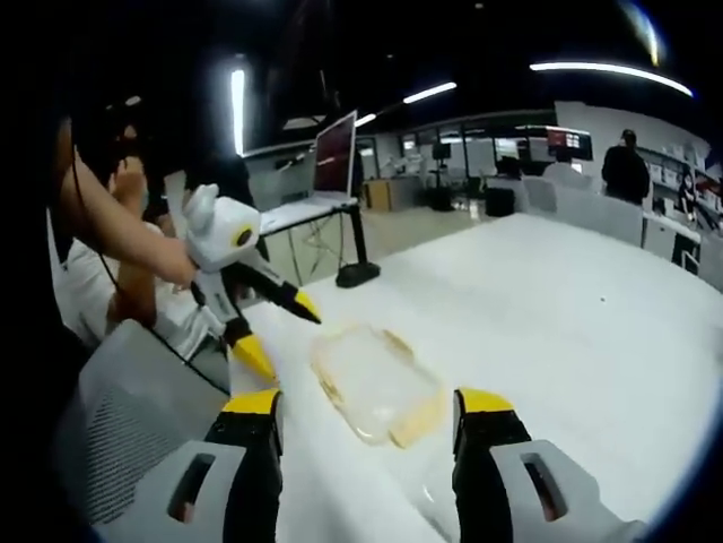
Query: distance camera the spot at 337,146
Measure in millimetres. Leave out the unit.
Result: 612
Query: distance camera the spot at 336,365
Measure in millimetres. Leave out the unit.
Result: 296
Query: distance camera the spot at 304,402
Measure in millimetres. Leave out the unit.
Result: 246
